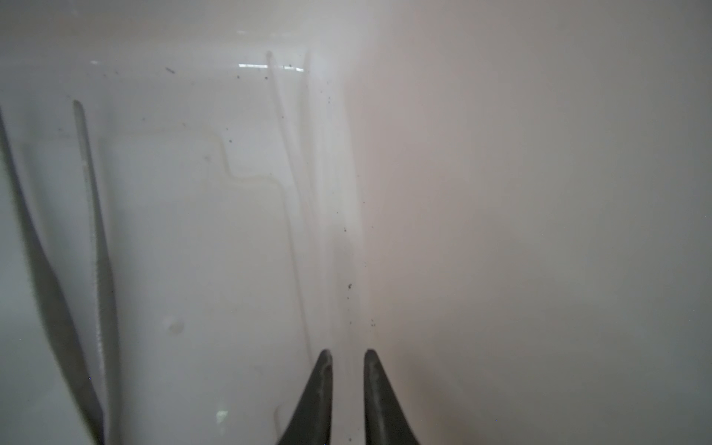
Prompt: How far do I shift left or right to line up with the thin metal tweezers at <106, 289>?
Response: left: 8.4 centimeters

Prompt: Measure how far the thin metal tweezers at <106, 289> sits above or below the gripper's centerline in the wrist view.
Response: up: 2.8 centimeters

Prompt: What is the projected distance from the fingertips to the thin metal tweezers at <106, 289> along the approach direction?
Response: 0.9 centimeters

